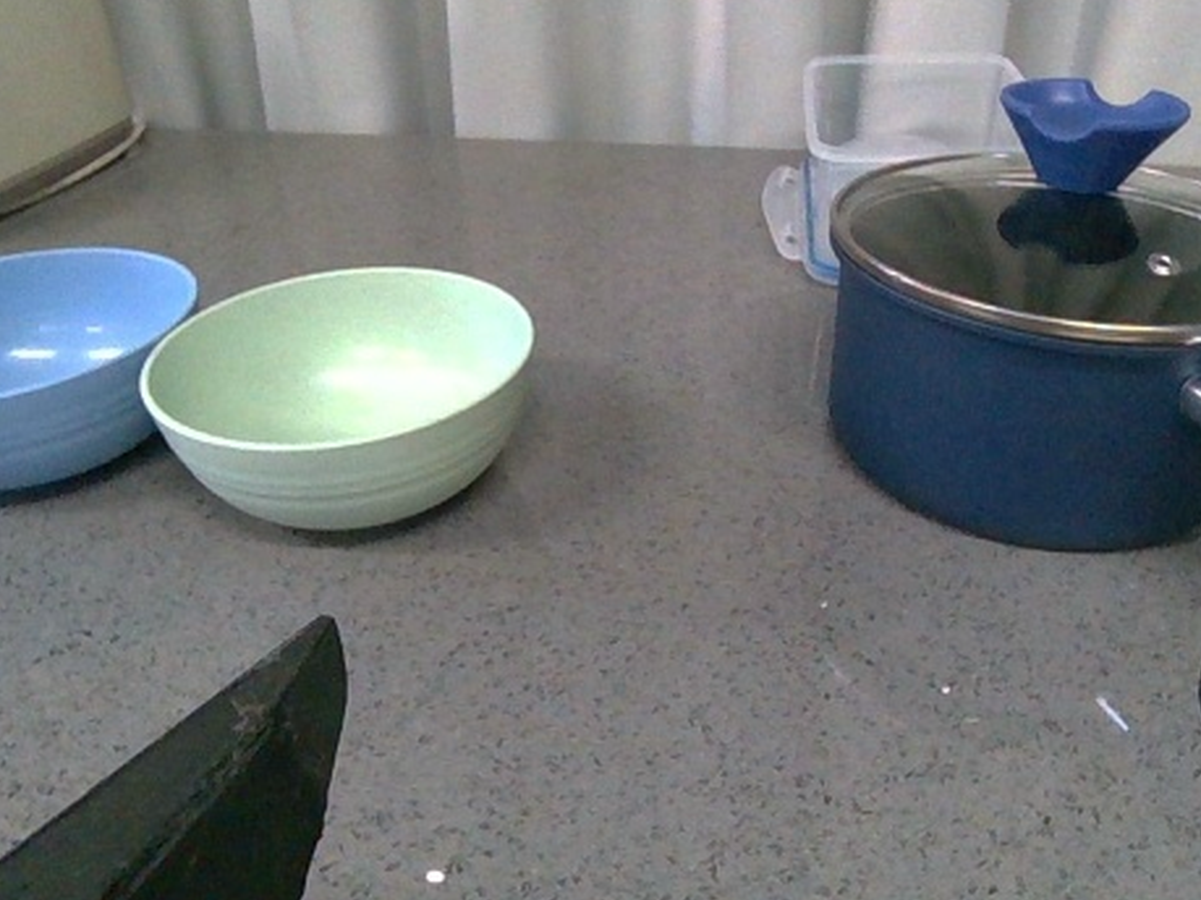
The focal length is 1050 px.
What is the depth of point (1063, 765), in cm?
28.3
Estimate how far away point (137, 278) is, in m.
0.449
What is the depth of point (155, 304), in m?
0.444
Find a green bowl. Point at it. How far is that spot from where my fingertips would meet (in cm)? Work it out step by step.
Where the fingertips would meet: pixel (750, 646), depth ≈ 10.0 cm
Green bowl: pixel (344, 398), depth ≈ 43.1 cm
Ahead = object depth - fingertip depth = 43.1 - 10.0 = 33.1 cm
Right of the fingertips ≈ -14.2 cm
Down from the fingertips ≈ -2.8 cm
Straight-line distance = √(ahead² + right² + down²) = √(33.1² + (-14.2)² + (-2.8)²) = 36.1 cm
